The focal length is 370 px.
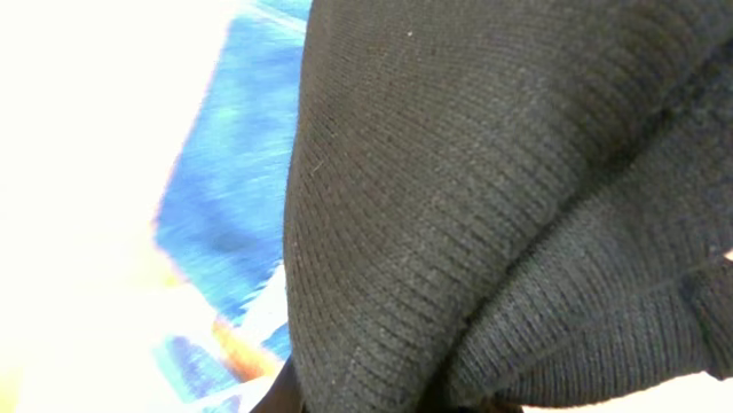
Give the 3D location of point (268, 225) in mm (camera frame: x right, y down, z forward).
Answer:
(-83, 18, 325)

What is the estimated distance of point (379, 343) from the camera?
0.06m

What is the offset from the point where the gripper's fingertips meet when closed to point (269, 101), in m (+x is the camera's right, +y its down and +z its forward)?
(-0.080, -0.123, 0.222)

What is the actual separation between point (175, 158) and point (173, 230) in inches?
2.97

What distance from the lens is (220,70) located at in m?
0.35

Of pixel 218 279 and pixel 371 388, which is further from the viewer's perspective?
pixel 218 279

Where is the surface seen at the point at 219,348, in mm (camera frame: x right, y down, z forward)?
(-170, 169, 437)

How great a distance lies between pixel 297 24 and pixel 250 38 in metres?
0.05

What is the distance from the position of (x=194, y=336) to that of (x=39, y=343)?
0.517 feet

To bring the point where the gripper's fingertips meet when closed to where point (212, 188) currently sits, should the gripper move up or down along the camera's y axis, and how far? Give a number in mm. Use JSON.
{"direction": "up", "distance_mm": 50}

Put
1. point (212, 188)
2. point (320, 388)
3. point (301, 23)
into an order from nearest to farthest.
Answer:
point (320, 388) → point (301, 23) → point (212, 188)

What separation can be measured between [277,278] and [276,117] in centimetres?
13.4

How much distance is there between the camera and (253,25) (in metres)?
0.32

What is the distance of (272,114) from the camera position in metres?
0.32

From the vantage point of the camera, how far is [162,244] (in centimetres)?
35.3

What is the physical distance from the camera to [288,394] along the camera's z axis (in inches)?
2.30

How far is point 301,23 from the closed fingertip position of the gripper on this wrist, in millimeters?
281

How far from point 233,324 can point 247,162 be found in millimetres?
140

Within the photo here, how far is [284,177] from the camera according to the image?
31.4 centimetres

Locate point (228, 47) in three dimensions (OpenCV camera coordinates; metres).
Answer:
(-0.123, -0.144, 0.339)

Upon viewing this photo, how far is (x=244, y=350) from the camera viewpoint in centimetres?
41.6

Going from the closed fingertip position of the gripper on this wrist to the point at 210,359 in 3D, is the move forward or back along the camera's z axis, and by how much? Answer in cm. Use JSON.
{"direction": "forward", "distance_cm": 33.8}

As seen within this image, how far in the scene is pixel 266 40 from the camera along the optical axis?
1.043ft

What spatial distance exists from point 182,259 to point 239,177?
92 millimetres

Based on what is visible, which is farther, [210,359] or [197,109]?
[210,359]

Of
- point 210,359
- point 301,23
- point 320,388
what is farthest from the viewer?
point 210,359

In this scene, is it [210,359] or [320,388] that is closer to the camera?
[320,388]
